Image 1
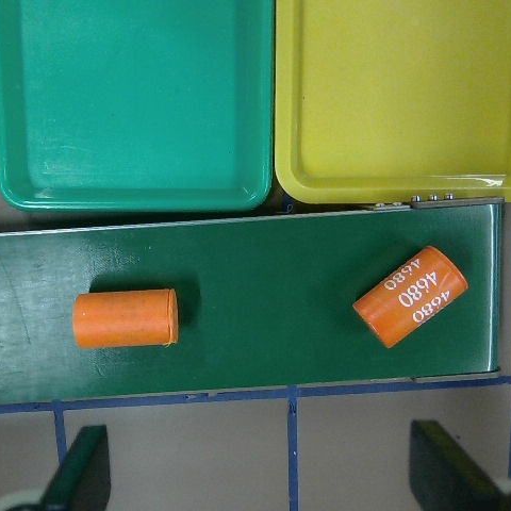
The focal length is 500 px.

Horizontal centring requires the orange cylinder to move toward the left.
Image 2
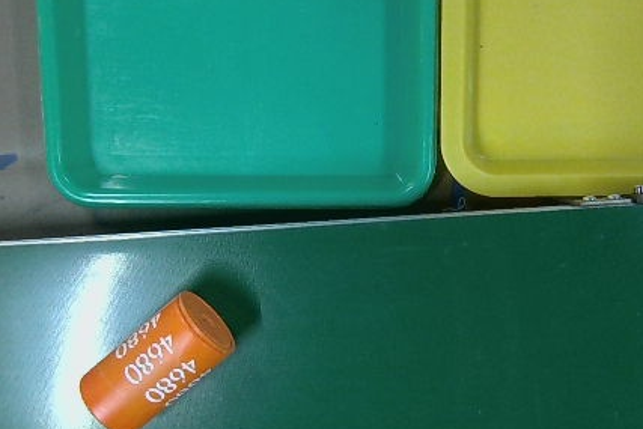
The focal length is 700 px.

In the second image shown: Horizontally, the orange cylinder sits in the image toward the left.
